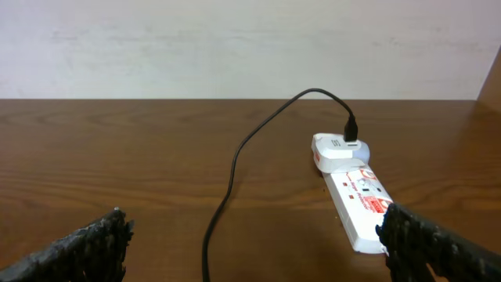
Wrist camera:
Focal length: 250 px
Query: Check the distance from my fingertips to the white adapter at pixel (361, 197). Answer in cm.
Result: 24.7
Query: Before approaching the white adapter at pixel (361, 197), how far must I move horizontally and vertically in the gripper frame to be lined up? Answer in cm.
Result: 13.3 to the right, 11.5 down
